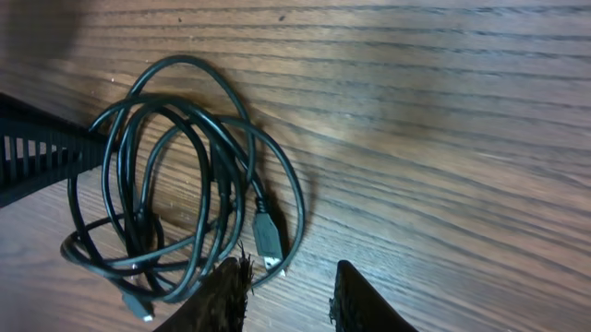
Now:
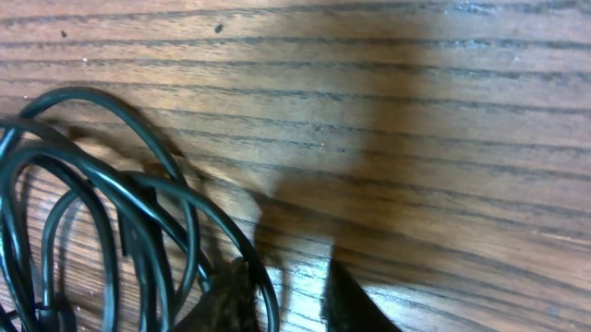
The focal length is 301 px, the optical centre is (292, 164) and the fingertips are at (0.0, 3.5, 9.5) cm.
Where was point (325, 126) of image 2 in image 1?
[344, 82]
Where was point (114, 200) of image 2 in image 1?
[206, 132]
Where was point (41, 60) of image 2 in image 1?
[161, 37]
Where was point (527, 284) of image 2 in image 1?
[470, 189]
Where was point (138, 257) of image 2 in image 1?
[220, 175]
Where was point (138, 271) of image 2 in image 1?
[220, 186]
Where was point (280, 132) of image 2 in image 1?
[315, 85]
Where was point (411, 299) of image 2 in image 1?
[394, 201]
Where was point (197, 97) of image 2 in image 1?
[263, 62]
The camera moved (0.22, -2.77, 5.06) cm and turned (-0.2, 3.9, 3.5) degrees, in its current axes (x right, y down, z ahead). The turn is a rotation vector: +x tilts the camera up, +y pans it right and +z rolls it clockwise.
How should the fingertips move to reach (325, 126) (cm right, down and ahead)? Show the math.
In image 1: (344, 82)
Lens distortion: small
Corrected for the turn = (344, 82) rotated by (0.2, -3.9, -3.5) degrees = (318, 79)
Shift in y = 79 - 126 = -47 px
Pixels from centre = 79 - 164 = -85 px
Depth = (focal length * move down - pixels from centre * move ahead) / shift = (301 * (-2.77) - (-85) * 5.06) / (-47) = (-833.77 - (-430.1)) / (-47) = -403.67 / (-47) = 8.6 cm
Right of the camera = (x - centre x) * depth / focal length = (325 - 292) * 8.6 / 301 = 0.9 cm
Down from the camera = (y - centre y) * depth / focal length = (126 - 164) * 8.6 / 301 = -1.1 cm
Offset = (right, down, depth) - fingertips = (0.9, -1.1, 8.6) - (0.0, 3.5, 9.5) = (0.9, -4.6, -0.9) cm
Would closing now pinch that exact spot? no
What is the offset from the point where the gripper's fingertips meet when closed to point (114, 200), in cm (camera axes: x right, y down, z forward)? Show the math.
In image 1: (206, 132)
Lens distortion: small
Corrected for the turn = (206, 132) rotated by (0.2, -3.9, -3.5) degrees = (181, 136)
Shift in x = 181 - 114 = 67 px
Pixels from centre = 181 - 292 = -111 px
Depth = (focal length * move right - pixels from centre * move ahead) / shift = (301 * 0.22 - (-111) * 5.06) / 67 = (66.22 - (-561.66)) / 67 = 627.88 / 67 = 9.4 cm
Right of the camera = (x - centre x) * depth / focal length = (114 - 292) * 9.4 / 301 = -5.6 cm
Down from the camera = (y - centre y) * depth / focal length = (200 - 164) * 9.4 / 301 = 1.1 cm
Offset = (right, down, depth) - fingertips = (-5.6, 1.1, 9.4) - (0.0, 3.5, 9.5) = (-5.6, -2.4, -0.1) cm
Would closing now pinch that exact spot? no
